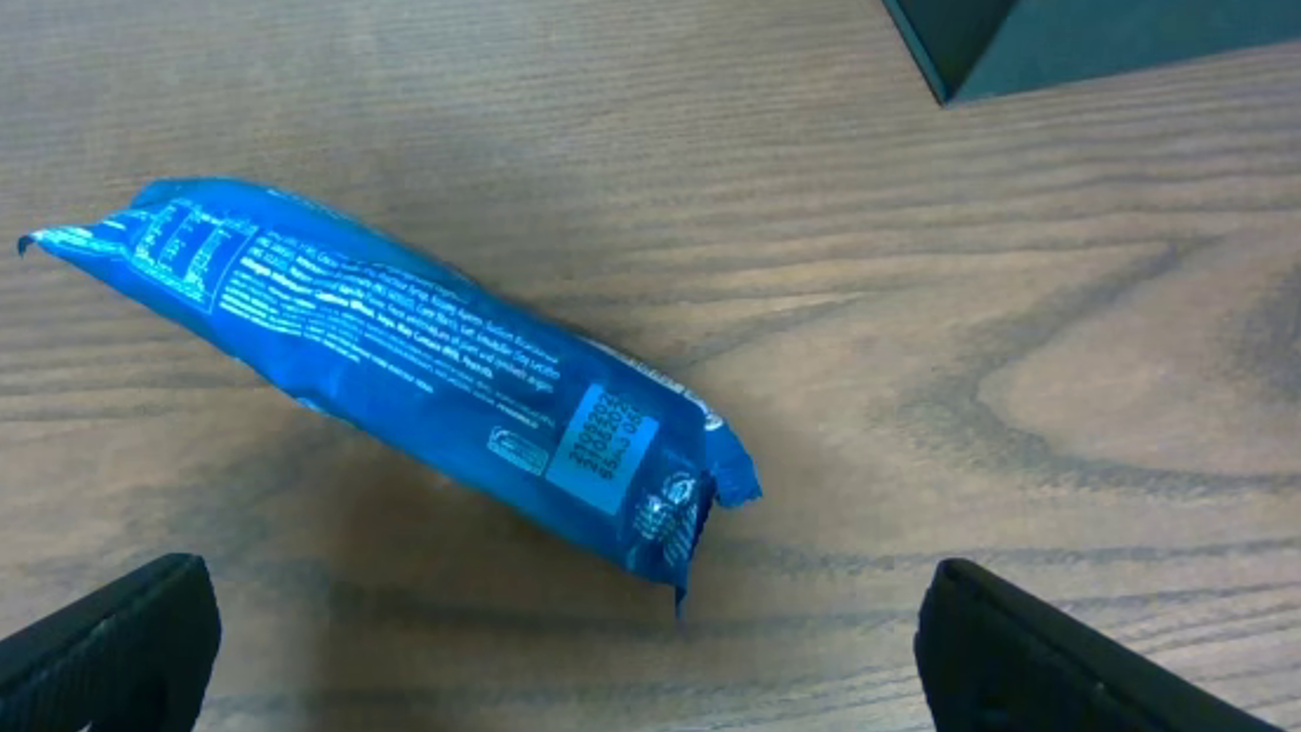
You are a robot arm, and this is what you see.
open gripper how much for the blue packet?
4.4 centimeters

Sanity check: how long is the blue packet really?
15.6 centimeters

